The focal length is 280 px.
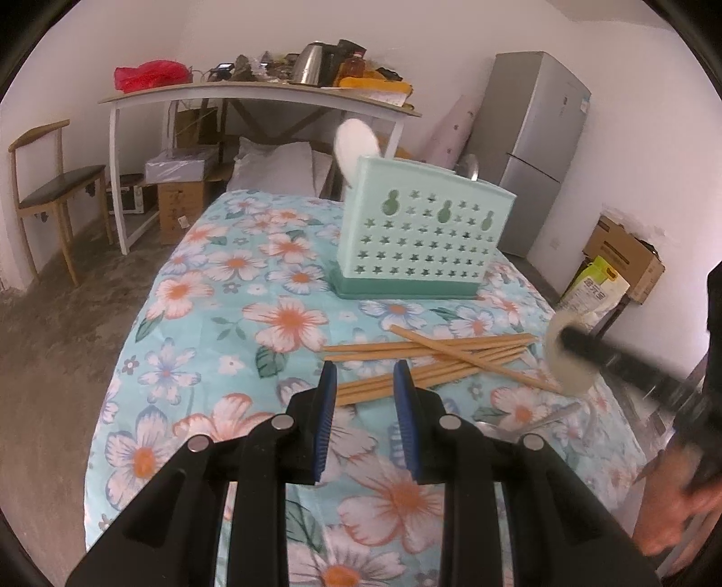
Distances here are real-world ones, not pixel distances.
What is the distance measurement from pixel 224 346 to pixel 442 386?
167 millimetres

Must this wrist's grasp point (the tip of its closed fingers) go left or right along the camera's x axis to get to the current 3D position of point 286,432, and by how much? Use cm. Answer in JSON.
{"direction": "left", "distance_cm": 2.2}

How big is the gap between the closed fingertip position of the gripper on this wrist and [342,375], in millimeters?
70

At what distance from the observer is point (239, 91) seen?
60.4 centimetres

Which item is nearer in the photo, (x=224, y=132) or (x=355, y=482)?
(x=355, y=482)

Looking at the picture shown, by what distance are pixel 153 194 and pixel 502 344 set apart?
5.909 ft

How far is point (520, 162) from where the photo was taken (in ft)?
4.73

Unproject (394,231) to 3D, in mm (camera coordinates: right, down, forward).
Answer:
(31, -67, 251)

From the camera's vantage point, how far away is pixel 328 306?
0.25 metres

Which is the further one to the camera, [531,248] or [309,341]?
[531,248]

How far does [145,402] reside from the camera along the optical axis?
0.13m

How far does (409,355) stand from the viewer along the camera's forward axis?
0.22 meters

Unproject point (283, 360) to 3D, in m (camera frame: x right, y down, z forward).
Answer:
(-0.055, 0.040, 0.189)

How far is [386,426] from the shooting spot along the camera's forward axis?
0.548 feet

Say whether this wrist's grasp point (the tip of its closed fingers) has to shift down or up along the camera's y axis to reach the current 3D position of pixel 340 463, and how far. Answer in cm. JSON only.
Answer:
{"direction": "down", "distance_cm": 5.5}

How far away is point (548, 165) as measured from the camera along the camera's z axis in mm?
1455

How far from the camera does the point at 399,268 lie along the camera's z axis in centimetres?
27.8

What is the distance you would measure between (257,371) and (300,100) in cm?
83.8

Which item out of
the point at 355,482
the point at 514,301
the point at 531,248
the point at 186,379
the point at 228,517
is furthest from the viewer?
the point at 531,248

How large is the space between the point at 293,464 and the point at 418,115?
0.91 m

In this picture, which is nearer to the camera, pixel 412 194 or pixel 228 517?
pixel 228 517

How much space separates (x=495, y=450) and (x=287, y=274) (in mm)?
248

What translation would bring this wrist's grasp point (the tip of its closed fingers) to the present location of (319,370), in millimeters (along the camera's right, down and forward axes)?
(-30, 13, 63)

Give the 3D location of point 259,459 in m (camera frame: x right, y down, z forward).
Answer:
(-0.027, 0.041, 0.061)

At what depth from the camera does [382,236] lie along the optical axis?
0.26m

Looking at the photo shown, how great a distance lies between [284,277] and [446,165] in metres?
2.05

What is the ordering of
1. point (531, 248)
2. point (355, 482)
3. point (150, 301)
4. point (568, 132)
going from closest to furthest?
point (355, 482)
point (150, 301)
point (568, 132)
point (531, 248)
